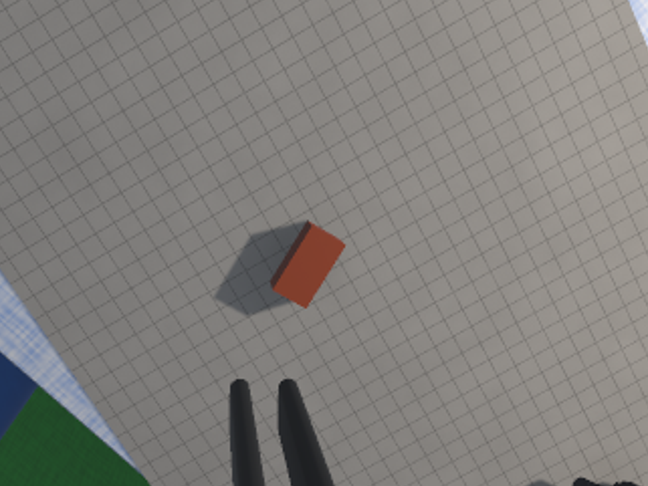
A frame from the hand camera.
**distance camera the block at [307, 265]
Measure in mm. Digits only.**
366

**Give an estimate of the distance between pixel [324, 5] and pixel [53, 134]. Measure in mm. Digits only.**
186

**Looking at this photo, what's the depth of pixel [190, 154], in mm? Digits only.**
359

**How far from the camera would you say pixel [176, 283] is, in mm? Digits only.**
374

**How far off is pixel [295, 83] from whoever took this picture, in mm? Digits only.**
363

